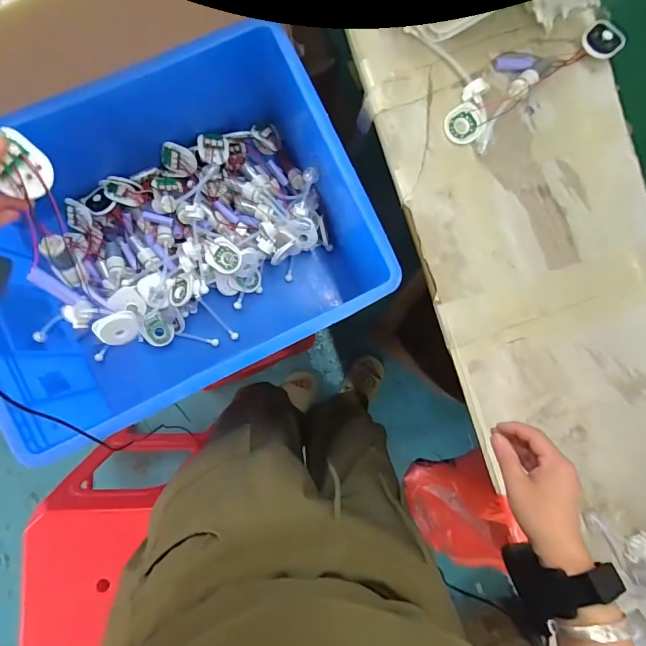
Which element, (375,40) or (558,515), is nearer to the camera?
(558,515)

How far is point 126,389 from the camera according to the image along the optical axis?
71.7 cm

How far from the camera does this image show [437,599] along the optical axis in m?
0.33

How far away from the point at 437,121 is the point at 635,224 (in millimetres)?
311

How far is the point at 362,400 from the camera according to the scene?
3.955 ft

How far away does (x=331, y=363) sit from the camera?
4.190 ft

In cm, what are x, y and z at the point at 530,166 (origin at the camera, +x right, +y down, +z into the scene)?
(28.8, -21.7, 55.0)

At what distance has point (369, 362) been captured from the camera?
1231mm

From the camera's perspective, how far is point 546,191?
56.3 cm

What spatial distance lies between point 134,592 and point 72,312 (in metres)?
0.33

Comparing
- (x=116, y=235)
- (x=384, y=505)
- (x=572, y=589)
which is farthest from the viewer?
(x=116, y=235)

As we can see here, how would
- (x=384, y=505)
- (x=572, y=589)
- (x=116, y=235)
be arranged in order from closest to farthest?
(x=572, y=589)
(x=384, y=505)
(x=116, y=235)

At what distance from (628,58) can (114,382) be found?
1.74 metres

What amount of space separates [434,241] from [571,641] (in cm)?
42.5

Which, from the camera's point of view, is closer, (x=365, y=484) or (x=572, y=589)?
(x=572, y=589)

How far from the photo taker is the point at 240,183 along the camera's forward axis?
66.3 cm

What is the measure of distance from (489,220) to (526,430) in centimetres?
30.2

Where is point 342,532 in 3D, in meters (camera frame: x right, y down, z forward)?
(0.017, 0.178, 0.337)

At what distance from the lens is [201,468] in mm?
509

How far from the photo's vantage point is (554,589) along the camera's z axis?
1.072 feet

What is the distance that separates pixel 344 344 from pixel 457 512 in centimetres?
68.2

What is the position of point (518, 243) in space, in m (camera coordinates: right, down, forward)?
(0.274, -0.112, 0.555)

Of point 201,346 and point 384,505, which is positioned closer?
point 384,505
